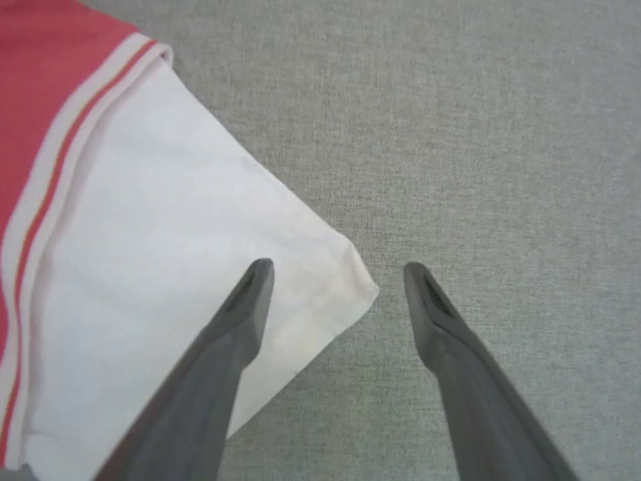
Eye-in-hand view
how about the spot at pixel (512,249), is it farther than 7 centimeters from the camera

Yes

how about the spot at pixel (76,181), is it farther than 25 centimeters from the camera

No

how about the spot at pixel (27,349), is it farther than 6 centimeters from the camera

Yes

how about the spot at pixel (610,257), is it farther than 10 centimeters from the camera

Yes

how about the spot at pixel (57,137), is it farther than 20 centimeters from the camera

No

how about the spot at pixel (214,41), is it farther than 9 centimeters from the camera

Yes

